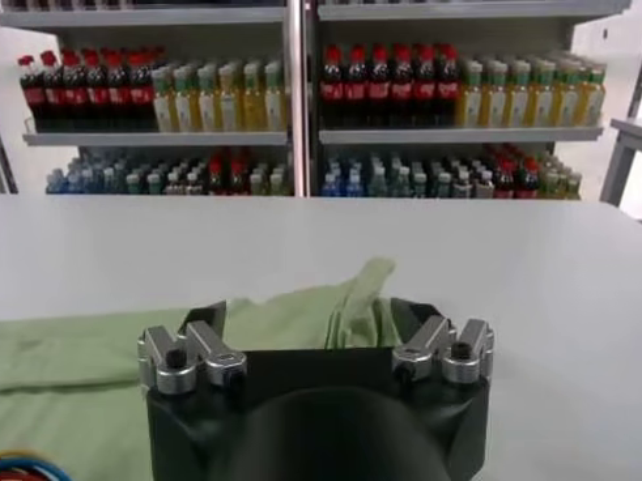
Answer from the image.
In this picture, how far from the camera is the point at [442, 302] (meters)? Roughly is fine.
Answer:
0.4
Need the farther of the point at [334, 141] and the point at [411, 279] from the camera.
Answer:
point at [334, 141]
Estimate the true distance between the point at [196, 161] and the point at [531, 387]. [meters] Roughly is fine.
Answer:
1.5
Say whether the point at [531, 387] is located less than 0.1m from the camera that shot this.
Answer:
No.
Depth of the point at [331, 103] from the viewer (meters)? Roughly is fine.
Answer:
1.3
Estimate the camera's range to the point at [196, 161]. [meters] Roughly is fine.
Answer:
1.6
